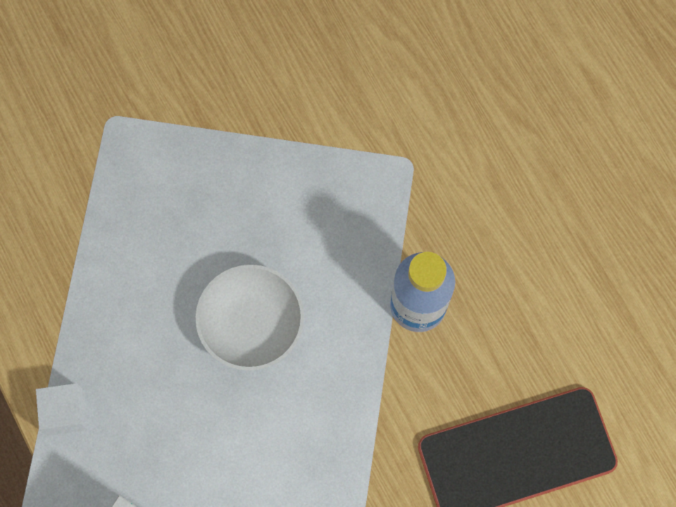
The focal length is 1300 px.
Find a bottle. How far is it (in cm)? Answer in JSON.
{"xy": [422, 291], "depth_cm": 105.3}
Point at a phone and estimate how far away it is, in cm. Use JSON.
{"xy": [519, 452], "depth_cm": 110.8}
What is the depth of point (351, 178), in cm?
118.5
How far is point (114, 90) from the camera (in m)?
1.209
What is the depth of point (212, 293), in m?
1.133
